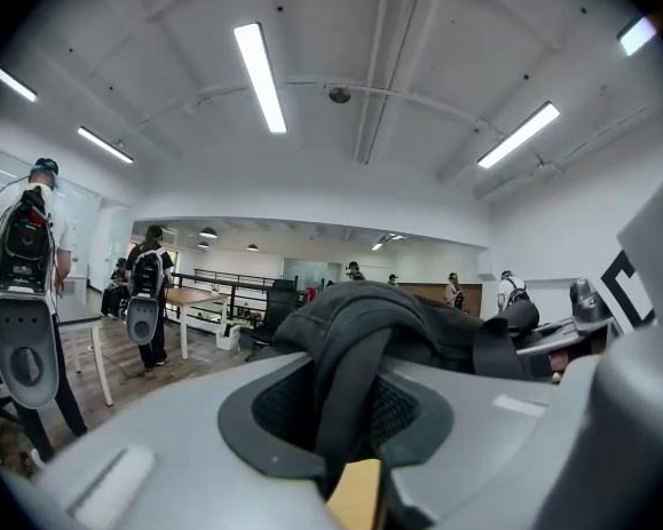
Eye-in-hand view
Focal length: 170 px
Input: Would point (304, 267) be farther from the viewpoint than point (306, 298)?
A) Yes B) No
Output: A
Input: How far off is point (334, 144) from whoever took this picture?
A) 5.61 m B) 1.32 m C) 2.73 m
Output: C
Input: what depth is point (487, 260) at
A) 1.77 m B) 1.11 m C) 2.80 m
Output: C
